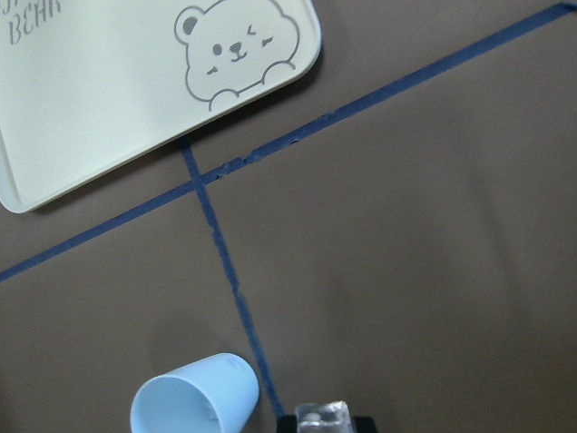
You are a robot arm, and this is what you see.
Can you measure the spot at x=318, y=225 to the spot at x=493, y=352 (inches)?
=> I get 6.2 inches.
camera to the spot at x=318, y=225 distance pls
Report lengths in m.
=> Close to 0.341 meters.
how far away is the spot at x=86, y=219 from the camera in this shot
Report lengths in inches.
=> Roughly 16.5 inches from the viewpoint.
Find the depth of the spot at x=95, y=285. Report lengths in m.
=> Depth: 0.418 meters.
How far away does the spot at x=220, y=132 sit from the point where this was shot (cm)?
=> It's roughly 37.0 centimeters from the lens.
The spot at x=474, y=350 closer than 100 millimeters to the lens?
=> no
